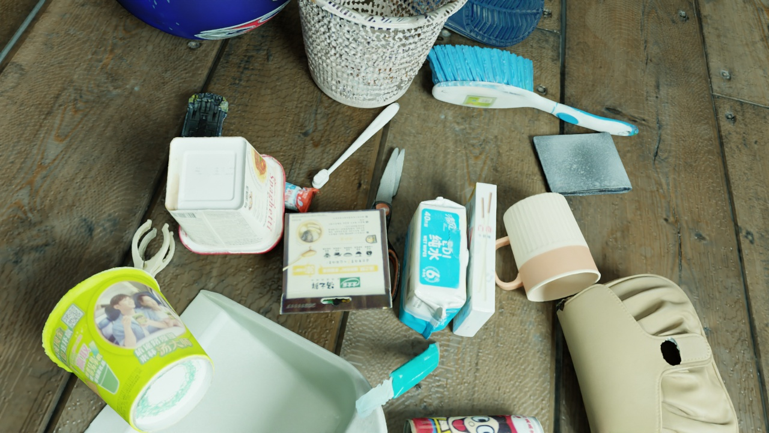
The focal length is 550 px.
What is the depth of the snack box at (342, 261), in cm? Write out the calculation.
Opposite edges: (282, 262), (389, 262)
True size ≈ 11.5 cm
Size in the image = 389 - 282 = 107 px
Depth = focal length · true size / size in the image = 550 · 11.5 / 107 = 59.1 cm
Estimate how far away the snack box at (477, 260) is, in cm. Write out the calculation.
Opposite edges: (488, 183), (471, 336)
True size ≈ 17.5 cm
Size in the image = √((488 - 471)² + (336 - 183)²) = 154 px
Depth = focal length · true size / size in the image = 550 · 17.5 / 154 = 62.5 cm
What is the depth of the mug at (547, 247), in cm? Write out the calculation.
Opposite edges: (547, 192), (547, 301)
True size ≈ 12.8 cm
Size in the image = 301 - 192 = 109 px
Depth = focal length · true size / size in the image = 550 · 12.8 / 109 = 64.6 cm
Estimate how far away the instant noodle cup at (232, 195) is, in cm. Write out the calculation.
Opposite edges: (165, 194), (284, 194)
True size ≈ 12.5 cm
Size in the image = 284 - 165 = 119 px
Depth = focal length · true size / size in the image = 550 · 12.5 / 119 = 57.8 cm
